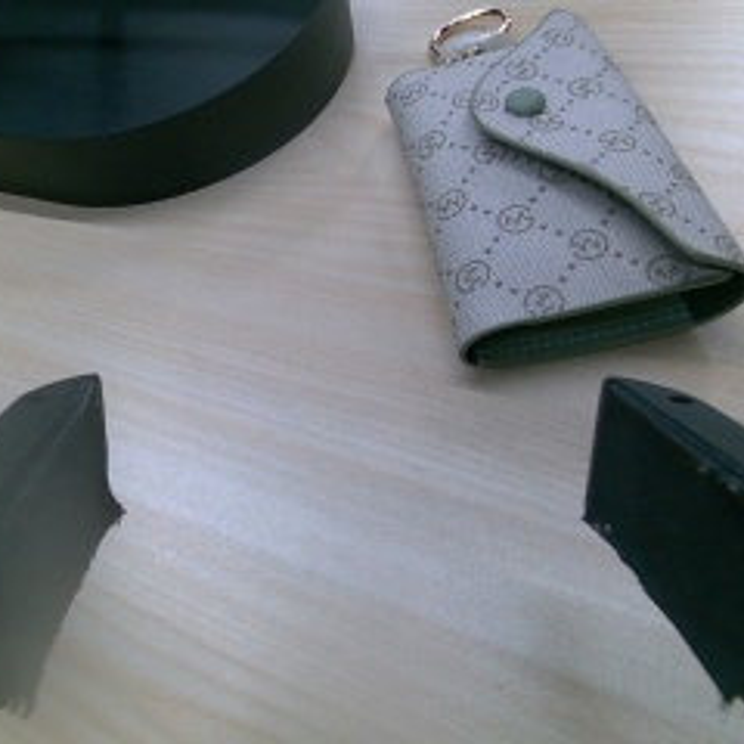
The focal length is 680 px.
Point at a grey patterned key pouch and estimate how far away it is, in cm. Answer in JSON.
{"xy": [587, 252], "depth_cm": 15.5}
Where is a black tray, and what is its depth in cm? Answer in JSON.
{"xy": [82, 100], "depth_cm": 27.3}
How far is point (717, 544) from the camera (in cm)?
7.2
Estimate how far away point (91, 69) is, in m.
0.283
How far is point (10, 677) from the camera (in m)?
0.070
